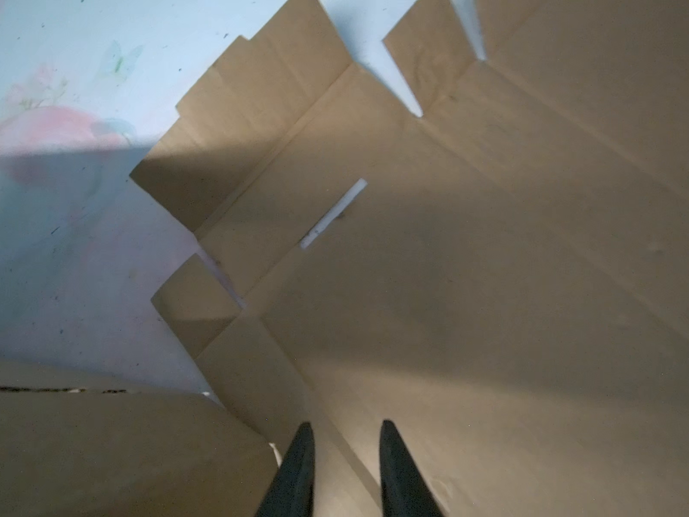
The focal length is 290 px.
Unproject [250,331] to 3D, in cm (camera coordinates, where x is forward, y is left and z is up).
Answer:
(18.5, 6.0, -4.4)

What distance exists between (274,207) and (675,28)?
249 mm

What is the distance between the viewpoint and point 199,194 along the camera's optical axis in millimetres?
194

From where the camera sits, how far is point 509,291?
15.8 centimetres

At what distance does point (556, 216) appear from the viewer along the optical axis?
0.529ft

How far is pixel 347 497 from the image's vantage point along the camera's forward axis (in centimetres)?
15.3

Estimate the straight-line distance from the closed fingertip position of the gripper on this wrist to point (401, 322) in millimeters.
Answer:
84

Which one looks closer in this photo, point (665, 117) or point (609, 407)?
point (609, 407)

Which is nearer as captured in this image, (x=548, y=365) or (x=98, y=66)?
(x=548, y=365)

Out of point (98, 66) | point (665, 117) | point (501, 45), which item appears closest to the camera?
point (665, 117)

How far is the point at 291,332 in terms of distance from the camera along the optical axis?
0.587ft

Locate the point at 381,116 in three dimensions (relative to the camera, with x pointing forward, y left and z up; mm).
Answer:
(196, -24, 87)

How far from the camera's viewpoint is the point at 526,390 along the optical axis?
14.7cm

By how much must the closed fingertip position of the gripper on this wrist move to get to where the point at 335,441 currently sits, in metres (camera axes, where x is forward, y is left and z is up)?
(0.069, 0.003, -0.043)

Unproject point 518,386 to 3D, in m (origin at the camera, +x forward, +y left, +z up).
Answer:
(0.148, -0.089, -0.062)

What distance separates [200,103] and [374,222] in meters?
0.122

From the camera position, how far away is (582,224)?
0.517 feet

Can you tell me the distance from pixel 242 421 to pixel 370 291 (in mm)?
107

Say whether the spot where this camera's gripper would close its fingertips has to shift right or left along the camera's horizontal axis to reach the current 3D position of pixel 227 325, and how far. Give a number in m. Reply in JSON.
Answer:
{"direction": "left", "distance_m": 0.075}

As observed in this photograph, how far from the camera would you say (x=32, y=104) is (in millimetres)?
284

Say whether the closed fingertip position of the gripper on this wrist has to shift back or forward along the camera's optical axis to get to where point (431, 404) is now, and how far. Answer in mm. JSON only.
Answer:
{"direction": "forward", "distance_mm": 62}

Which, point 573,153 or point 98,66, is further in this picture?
point 98,66

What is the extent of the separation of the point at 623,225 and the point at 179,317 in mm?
268

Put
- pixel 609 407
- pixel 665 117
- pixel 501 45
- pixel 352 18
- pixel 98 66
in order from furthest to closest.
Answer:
pixel 98 66
pixel 352 18
pixel 501 45
pixel 665 117
pixel 609 407

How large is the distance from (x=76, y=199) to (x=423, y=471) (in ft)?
1.054

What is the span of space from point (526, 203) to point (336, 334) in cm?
12.9

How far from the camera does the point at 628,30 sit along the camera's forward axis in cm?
17.4
